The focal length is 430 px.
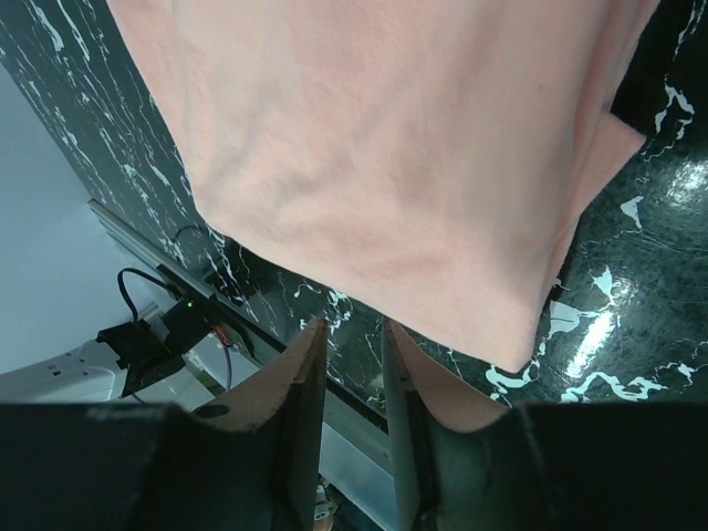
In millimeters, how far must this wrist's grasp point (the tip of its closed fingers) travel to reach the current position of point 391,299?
58

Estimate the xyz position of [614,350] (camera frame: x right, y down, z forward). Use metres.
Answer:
(0.106, 0.033, 0.177)

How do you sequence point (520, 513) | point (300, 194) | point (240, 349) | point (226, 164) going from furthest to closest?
point (240, 349) → point (226, 164) → point (300, 194) → point (520, 513)

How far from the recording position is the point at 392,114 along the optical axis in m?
0.139

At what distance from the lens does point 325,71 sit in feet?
0.491

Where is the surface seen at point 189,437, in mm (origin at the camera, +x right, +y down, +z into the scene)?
(-16, 15, 40)

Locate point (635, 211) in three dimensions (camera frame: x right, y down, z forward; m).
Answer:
(0.088, -0.018, 0.135)

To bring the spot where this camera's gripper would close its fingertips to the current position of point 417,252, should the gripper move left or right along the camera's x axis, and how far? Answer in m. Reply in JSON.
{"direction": "right", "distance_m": 0.025}

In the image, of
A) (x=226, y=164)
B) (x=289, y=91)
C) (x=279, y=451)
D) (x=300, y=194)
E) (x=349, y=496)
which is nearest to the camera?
(x=279, y=451)

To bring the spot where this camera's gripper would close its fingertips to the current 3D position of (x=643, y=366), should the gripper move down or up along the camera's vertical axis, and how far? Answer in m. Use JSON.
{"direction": "down", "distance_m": 0.020}

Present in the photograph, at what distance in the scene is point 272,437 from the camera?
6.0cm

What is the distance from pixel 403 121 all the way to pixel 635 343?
12.5 centimetres

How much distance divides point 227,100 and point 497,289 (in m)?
0.147

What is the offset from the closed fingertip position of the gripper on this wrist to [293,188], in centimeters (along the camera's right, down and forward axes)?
(-2.8, -5.7, 4.9)

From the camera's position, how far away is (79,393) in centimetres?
48.5

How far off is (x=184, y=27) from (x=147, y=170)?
0.266 metres

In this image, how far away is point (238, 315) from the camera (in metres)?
0.546

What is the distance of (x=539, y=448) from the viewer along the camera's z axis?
0.032m

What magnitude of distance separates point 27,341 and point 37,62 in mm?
553

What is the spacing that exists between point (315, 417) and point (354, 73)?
0.354 ft

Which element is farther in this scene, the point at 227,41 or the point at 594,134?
the point at 227,41

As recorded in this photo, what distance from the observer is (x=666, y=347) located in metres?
0.160

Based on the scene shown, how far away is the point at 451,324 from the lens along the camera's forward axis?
18.6cm

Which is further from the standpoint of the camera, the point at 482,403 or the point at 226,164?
the point at 226,164

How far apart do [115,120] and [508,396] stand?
1.305 feet

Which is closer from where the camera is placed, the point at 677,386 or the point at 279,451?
the point at 279,451

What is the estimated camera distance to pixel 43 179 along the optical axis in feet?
2.159
